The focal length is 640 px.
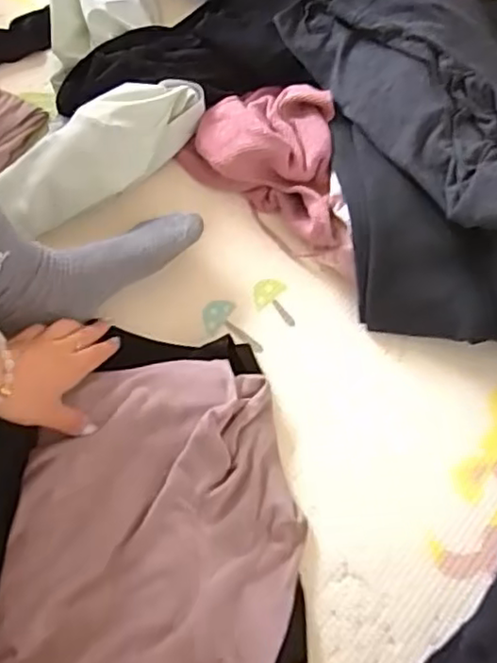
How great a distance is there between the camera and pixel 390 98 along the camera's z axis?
63.5 centimetres

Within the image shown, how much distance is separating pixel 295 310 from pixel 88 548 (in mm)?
277

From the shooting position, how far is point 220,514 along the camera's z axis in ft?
1.897

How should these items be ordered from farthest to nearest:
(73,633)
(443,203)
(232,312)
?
(232,312) → (443,203) → (73,633)

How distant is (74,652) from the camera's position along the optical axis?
1.723ft

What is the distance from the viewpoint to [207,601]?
1.845ft

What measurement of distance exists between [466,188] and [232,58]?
1.034 feet

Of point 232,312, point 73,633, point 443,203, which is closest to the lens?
point 73,633

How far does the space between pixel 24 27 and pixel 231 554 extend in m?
0.663

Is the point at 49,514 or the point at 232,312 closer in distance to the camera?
the point at 49,514

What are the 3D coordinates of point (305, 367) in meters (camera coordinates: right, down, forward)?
(0.053, 0.026, 0.654)

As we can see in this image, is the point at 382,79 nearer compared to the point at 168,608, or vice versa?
the point at 168,608

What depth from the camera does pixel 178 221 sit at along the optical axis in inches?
24.90

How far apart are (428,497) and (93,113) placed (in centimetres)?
48.4

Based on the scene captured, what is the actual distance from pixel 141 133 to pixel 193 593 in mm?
409

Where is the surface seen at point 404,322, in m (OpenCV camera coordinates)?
(0.147, -0.017, 0.638)

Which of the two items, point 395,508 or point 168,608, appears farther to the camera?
point 395,508

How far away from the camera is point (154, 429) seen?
587 millimetres

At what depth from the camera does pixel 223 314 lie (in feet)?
2.182

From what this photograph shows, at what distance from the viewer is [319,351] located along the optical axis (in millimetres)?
657

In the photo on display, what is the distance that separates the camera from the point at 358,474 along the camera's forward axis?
0.632 meters

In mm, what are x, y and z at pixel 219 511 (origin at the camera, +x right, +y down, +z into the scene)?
(-26, 135, 578)

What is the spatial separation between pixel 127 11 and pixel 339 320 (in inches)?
18.47
